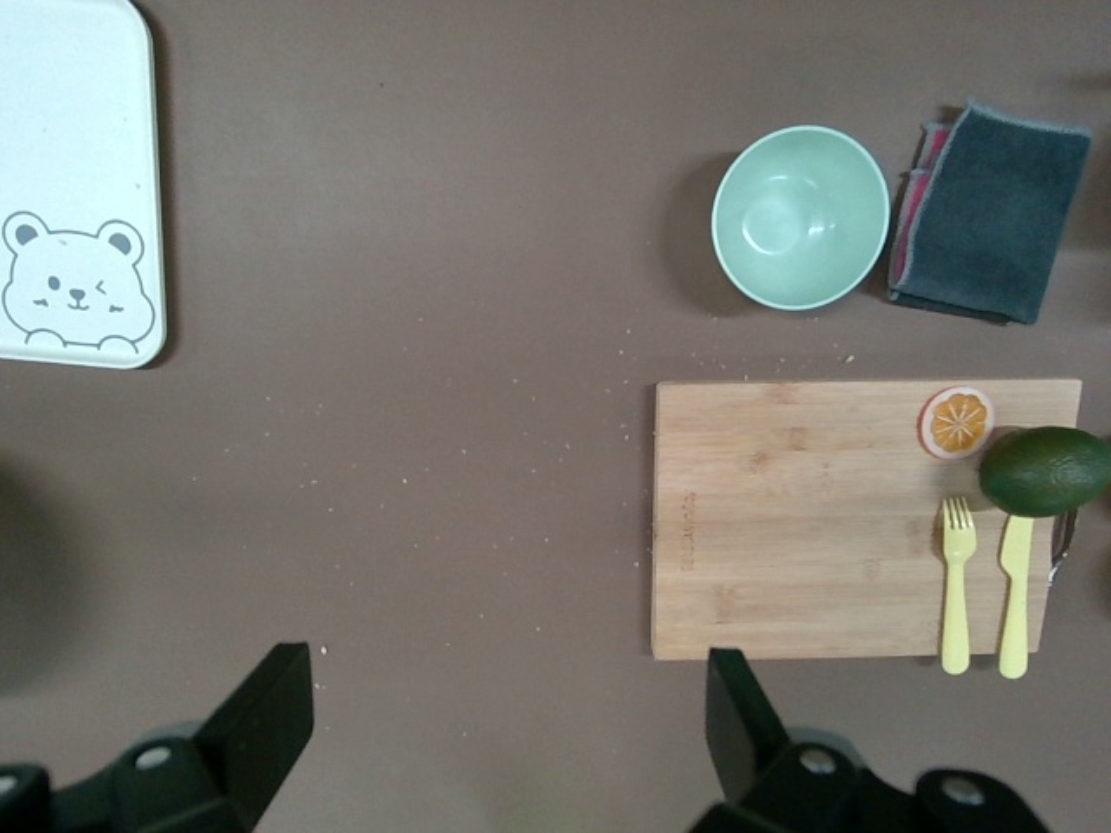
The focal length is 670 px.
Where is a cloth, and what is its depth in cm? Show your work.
Pixel: (981, 216)
Edges: (960, 314), (1008, 115)
Size in pixels = √((1008 - 960)² + (314 - 115)²) = 205 px
Physical size ≈ 14.1 cm
Distance from the camera = focal length · physical size / size in pixels = 670 · 14.1 / 205 = 46.1 cm
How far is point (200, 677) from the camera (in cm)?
58.9
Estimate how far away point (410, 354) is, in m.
0.525
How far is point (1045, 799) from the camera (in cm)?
61.0
